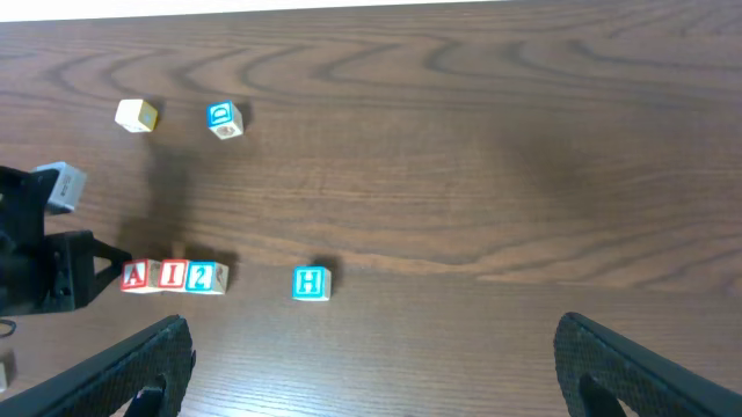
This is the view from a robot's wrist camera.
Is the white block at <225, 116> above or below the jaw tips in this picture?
above
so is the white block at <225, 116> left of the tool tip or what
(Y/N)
Y
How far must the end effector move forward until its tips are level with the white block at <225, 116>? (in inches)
14.3
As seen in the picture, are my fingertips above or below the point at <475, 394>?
above
